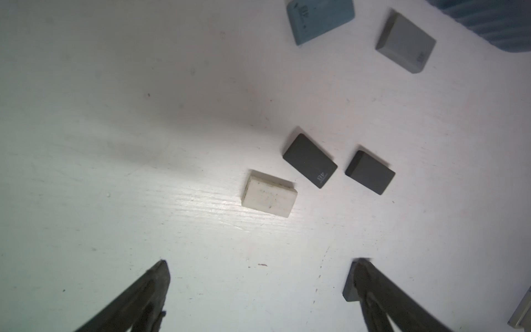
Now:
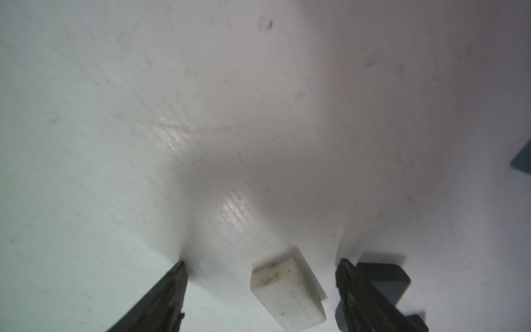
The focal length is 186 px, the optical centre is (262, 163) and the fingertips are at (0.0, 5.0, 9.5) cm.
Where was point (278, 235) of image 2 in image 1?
[233, 170]
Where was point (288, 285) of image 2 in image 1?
[255, 188]
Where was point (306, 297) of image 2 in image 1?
[270, 187]
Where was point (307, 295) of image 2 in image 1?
[270, 186]
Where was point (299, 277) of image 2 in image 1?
[256, 180]
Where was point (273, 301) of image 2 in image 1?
[257, 202]
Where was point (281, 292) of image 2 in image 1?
[255, 194]
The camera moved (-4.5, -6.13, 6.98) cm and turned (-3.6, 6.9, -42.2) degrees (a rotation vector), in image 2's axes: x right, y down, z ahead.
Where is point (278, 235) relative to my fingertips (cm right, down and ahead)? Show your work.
Match in image 1: (233, 170)
Lens distortion: small
With the camera's turn undone = (233, 170) rotated by (3.6, -6.9, 42.2) degrees = (218, 129)
Parallax in y = 129 - 235 = -106 px
Pixels from centre = 129 - 163 = -34 px
Depth = (focal length × move down - pixels from centre × move ahead) / parallax = (186 × (-6.13) - (-34) × 6.98) / (-106) = (-1140.18 - (-237.32)) / (-106) = -902.86 / (-106) = 8.5 cm
Right of the camera ≈ 0.7 cm
Down from the camera ≈ 3.0 cm
From the fingertips = (right, down, depth) - fingertips = (0.7, 3.0, 8.5) - (0.0, 5.0, 9.5) = (0.7, -2.0, -1.0) cm
Would the fingertips close on that exact spot? no
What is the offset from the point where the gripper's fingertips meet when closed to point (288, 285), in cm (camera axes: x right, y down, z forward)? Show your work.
Match in image 1: (255, 188)
Lens distortion: small
With the camera's turn undone = (255, 188) rotated by (3.6, -6.9, 42.2) degrees = (223, 158)
Parallax in y = 158 - 285 = -127 px
Pixels from centre = 158 - 163 = -5 px
Depth = (focal length × move down - pixels from centre × move ahead) / parallax = (186 × (-6.13) - (-5) × 6.98) / (-127) = (-1140.18 - (-34.9)) / (-127) = -1105.28 / (-127) = 8.7 cm
Right of the camera ≈ 1.2 cm
Down from the camera ≈ 5.4 cm
From the fingertips = (right, down, depth) - fingertips = (1.2, 5.4, 8.7) - (0.0, 5.0, 9.5) = (1.2, 0.4, -0.8) cm
Would the fingertips close on that exact spot? yes
